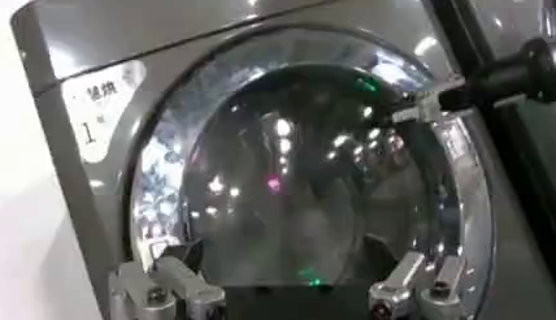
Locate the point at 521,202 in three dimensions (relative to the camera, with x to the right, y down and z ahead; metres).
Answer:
(0.424, 0.073, 0.760)

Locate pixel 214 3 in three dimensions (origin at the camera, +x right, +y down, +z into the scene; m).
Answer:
(-0.097, -0.241, 0.648)

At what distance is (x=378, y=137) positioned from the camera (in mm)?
659

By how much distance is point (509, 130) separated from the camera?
0.750 metres

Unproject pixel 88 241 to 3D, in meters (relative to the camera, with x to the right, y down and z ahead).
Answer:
(-0.261, 0.112, 0.585)

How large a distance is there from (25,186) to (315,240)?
41.02 inches

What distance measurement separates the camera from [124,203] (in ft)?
1.907

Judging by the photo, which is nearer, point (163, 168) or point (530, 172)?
point (163, 168)

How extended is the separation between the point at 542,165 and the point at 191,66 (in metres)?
0.596

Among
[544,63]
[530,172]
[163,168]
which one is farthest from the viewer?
[530,172]

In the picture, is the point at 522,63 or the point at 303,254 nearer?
the point at 522,63

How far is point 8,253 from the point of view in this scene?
123.1 cm

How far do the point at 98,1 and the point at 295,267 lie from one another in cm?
48.3

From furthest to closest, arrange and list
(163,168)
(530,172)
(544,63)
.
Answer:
(530,172) > (163,168) > (544,63)

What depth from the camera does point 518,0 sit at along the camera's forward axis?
0.768 metres

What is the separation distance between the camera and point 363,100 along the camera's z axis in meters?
0.652

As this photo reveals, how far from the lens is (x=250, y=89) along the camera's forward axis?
61.4 cm

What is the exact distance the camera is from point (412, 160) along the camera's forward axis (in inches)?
25.88

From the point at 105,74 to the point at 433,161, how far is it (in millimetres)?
491

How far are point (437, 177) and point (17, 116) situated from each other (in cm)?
125.0

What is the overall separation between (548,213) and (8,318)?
4.447 feet

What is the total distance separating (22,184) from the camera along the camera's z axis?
4.172ft

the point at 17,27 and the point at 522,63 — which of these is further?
the point at 17,27
